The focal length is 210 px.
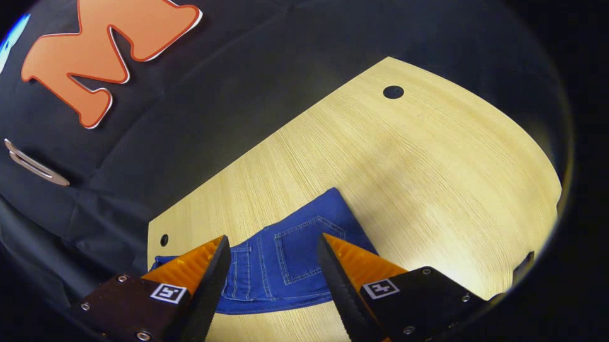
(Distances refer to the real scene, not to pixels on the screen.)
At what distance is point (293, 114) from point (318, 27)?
282mm

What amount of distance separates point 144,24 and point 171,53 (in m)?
0.09

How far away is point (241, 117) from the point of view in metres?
0.46

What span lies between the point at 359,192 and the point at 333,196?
51 mm

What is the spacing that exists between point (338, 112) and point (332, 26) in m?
0.25

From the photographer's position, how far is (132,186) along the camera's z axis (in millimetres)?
450

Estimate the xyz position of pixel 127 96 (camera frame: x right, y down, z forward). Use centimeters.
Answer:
(-33.4, -16.0, 25.1)

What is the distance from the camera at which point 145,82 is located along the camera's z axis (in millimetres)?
254

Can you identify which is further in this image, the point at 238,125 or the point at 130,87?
the point at 238,125

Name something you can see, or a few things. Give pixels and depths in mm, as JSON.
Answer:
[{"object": "stitched back pocket", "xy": [306, 250], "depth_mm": 315}]

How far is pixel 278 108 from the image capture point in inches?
19.44

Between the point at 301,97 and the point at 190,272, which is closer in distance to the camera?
the point at 190,272

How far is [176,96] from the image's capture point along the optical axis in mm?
318

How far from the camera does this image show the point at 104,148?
0.30 m

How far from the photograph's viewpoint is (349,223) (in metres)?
0.32

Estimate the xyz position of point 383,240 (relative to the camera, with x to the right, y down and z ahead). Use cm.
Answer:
(13.4, 13.0, 29.8)

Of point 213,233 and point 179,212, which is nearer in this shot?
point 213,233

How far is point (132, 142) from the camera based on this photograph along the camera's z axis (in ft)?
1.12
